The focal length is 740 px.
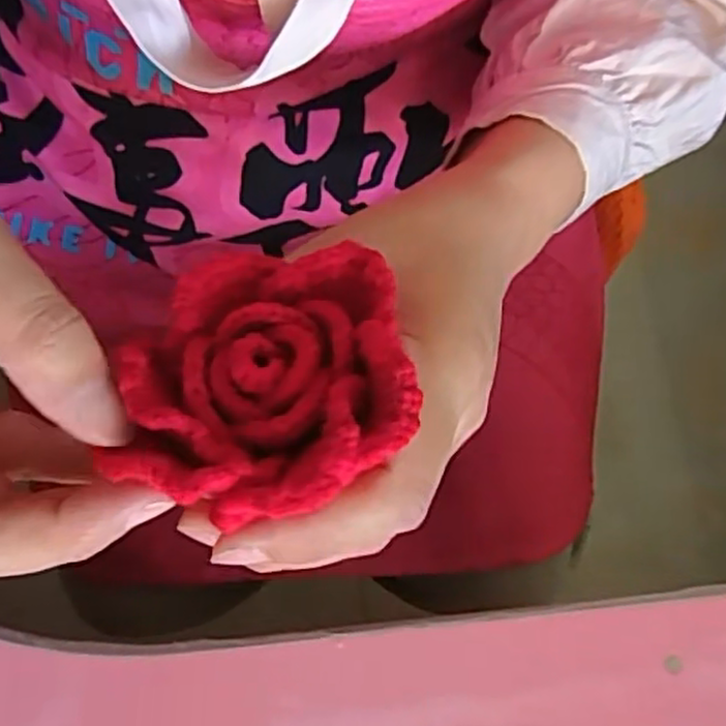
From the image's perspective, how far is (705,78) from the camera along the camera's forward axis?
0.944 ft

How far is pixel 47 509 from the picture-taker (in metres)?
0.162

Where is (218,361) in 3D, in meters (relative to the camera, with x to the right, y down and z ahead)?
(-0.036, -0.001, 0.181)

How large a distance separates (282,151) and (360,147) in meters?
0.040

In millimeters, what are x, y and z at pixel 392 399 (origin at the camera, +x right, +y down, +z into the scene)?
(6, 8, 167)

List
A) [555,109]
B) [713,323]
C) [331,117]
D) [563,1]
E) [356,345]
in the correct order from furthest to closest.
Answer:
1. [713,323]
2. [331,117]
3. [563,1]
4. [555,109]
5. [356,345]

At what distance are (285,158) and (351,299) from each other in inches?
8.06

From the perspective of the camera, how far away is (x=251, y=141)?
1.195ft

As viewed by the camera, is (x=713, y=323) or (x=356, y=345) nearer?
(x=356, y=345)

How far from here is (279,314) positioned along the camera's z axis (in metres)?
0.189

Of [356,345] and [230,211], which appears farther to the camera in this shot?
[230,211]

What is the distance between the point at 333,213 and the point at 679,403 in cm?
85.8

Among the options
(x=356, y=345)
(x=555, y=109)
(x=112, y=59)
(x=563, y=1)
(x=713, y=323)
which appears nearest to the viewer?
(x=356, y=345)

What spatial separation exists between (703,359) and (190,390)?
105.5 cm

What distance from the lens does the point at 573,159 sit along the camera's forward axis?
26.4 cm

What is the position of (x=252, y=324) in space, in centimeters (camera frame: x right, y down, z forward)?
(-2.9, -1.0, 18.9)

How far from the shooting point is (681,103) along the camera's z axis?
288mm

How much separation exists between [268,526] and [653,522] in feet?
3.396

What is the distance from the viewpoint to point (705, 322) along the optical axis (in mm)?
1092

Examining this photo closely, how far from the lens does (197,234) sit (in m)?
0.401

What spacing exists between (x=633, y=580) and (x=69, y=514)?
3.497ft

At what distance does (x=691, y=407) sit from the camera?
109.4cm
